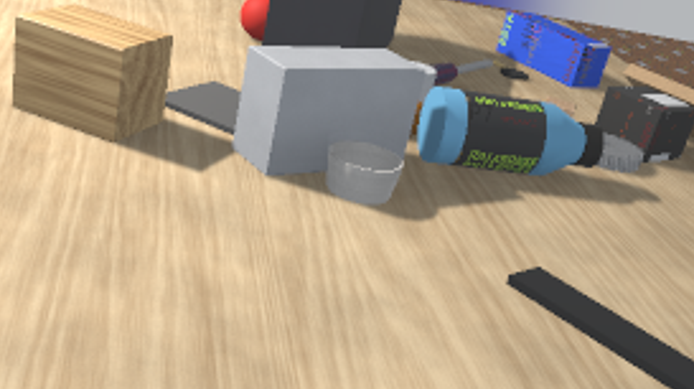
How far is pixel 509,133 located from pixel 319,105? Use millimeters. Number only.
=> 136
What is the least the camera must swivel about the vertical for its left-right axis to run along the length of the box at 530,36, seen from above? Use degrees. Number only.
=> 57
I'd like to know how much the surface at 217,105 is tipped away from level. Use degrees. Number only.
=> 1
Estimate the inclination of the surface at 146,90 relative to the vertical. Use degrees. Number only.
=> 0
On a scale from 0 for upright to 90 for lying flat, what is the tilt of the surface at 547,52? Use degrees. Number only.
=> 0
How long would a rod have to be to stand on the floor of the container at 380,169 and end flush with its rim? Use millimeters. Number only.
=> 17
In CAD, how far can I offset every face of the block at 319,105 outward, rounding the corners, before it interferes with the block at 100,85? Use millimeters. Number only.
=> 51
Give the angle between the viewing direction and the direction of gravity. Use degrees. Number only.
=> 67
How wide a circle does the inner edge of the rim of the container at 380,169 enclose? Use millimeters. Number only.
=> 42
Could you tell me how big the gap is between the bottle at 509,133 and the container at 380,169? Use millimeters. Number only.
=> 50
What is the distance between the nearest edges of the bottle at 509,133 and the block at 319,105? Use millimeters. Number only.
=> 19
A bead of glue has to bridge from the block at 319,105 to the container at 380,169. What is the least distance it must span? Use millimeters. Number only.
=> 5
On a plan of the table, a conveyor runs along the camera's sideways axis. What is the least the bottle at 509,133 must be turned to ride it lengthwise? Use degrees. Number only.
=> 12
